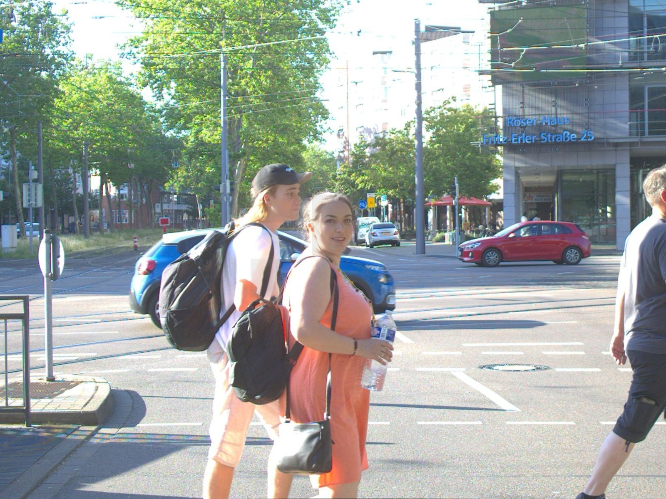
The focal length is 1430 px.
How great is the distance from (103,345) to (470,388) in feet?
22.4

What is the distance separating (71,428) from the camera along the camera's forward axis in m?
10.7

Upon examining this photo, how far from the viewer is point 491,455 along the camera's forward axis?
368 inches

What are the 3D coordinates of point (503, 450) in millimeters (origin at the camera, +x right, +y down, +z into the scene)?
(1152, 1351, 9631)

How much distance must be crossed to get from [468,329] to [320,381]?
48.1ft

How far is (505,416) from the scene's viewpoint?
37.2 ft

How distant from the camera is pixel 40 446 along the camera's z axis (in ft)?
32.1

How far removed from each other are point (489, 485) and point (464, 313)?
15590 mm

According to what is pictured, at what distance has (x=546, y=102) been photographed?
64.6 m

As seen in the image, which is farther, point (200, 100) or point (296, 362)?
point (200, 100)

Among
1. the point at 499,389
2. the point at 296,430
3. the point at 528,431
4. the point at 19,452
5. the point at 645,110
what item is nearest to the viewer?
the point at 296,430

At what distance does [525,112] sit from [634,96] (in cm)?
503

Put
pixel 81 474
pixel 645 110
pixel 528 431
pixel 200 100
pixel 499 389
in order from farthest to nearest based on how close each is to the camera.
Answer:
pixel 200 100 > pixel 645 110 > pixel 499 389 > pixel 528 431 > pixel 81 474

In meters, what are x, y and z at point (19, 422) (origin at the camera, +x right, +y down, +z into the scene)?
(-2.36, 1.30, 10.79)

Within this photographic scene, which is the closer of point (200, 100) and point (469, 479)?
point (469, 479)

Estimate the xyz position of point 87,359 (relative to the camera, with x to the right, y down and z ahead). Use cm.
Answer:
(-288, 128, 1679)

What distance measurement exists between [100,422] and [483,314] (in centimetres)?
1361

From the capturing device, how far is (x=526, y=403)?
12.2 metres

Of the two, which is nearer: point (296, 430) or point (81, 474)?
point (296, 430)

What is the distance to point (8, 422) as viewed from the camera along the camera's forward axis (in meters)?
10.8

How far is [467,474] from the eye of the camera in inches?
346

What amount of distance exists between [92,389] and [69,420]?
1405mm

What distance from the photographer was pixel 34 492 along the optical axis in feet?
27.1
